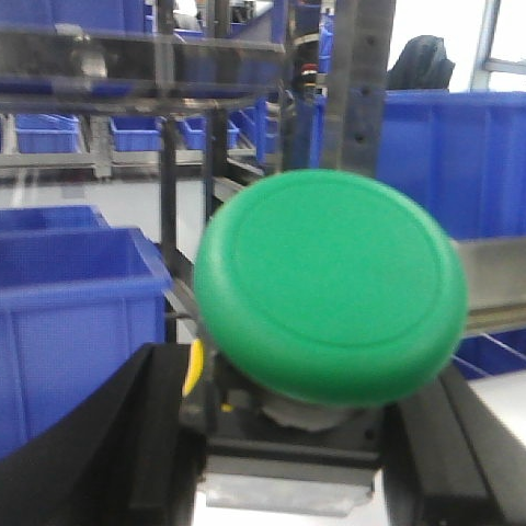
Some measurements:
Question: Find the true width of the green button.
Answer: 40 millimetres

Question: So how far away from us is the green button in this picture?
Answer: 77 millimetres

